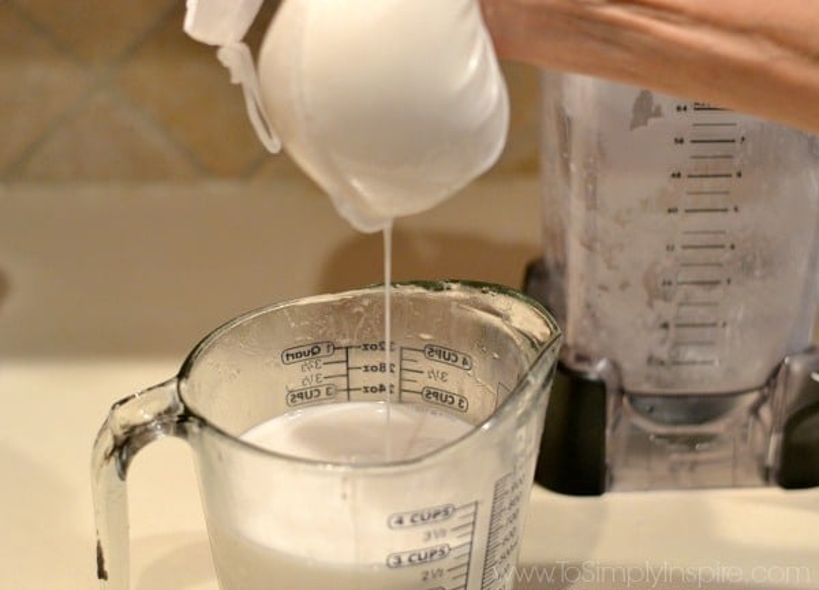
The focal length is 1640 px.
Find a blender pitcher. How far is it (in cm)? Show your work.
Location: (679, 290)
Opposite edges: (654, 93), (699, 486)
Size in pixels = √((699 - 654)² + (486 - 93)²) = 396 px
Physical size ≈ 19.5 cm
Depth = focal length · physical size / size in pixels = 1640 · 19.5 / 396 = 80.8 cm
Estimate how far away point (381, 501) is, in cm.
66.1
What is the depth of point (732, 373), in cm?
82.2
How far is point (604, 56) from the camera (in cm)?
69.5
